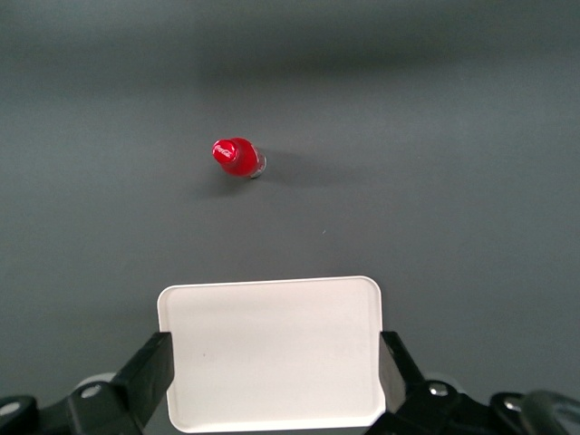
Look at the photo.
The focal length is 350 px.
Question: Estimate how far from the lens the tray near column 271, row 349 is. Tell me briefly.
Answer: It's 59.1 cm away.

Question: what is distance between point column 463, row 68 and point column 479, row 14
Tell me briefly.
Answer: My estimate is 8.5 cm.

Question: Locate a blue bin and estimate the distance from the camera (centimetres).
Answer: There isn't a blue bin in this view.

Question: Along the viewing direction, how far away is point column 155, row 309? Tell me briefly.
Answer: The camera is 59.4 cm from point column 155, row 309.

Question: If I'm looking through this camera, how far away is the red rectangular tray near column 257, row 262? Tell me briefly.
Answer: I can't answer that: there isn't a red rectangular tray in the photo.

